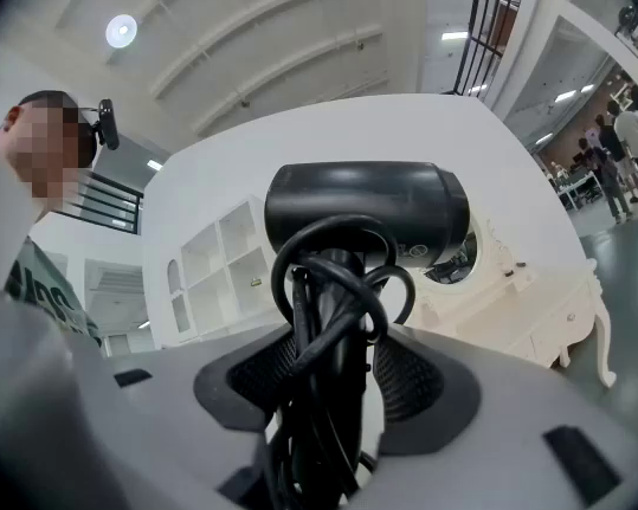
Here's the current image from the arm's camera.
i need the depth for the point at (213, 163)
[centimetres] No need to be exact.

The depth is 155 centimetres.

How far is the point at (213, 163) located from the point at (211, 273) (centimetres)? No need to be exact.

About 122 centimetres, straight-line.

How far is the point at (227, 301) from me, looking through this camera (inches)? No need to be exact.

The depth is 48 inches.

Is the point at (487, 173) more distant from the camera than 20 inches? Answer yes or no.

Yes

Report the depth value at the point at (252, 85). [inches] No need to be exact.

It's roughly 123 inches from the lens.

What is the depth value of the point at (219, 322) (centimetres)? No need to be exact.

The point at (219, 322) sits about 119 centimetres away.

